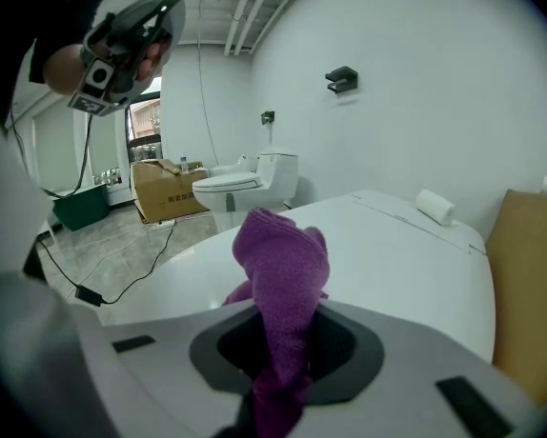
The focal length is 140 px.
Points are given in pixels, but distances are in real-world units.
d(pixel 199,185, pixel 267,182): 0.448 m
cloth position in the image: 278,260
